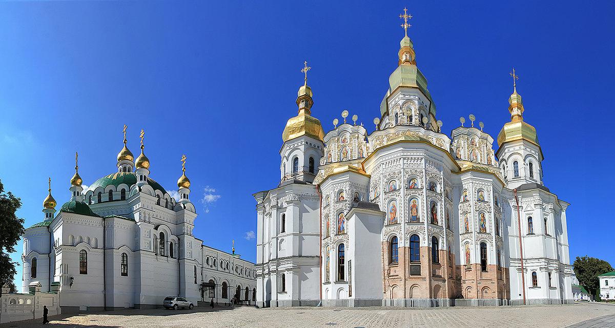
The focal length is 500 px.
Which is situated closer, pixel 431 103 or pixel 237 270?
pixel 431 103

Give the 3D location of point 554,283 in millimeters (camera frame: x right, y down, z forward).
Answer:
(17446, 8389, 35312)

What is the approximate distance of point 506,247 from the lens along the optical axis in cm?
3444

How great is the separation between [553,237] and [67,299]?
3382 cm

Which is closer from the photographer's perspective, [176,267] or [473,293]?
[473,293]

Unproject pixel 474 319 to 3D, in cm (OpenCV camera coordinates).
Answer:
(609, 565, 1828)

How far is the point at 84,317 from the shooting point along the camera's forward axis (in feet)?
85.4

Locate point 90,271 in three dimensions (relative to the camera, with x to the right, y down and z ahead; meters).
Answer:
(-14.66, 7.28, 33.88)

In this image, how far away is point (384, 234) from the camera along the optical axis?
95.8ft

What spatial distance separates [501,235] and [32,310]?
92.6 ft

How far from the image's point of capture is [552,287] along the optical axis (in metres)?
35.1

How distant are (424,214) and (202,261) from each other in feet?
91.6

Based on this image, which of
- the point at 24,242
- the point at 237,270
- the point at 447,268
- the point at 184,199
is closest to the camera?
the point at 447,268

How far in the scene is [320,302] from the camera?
31938 millimetres

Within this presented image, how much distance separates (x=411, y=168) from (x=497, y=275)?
9.11 meters

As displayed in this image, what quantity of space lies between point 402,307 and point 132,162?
2743cm

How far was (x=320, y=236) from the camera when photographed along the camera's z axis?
34688 mm

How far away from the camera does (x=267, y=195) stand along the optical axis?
37.9m

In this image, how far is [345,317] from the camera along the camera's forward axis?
20.1 m

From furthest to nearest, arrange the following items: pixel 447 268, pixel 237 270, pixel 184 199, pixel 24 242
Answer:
pixel 237 270 → pixel 184 199 → pixel 24 242 → pixel 447 268

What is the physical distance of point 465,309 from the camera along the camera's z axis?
25.7 metres

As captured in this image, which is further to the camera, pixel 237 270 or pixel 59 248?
pixel 237 270

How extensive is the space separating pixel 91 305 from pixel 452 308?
23.0m
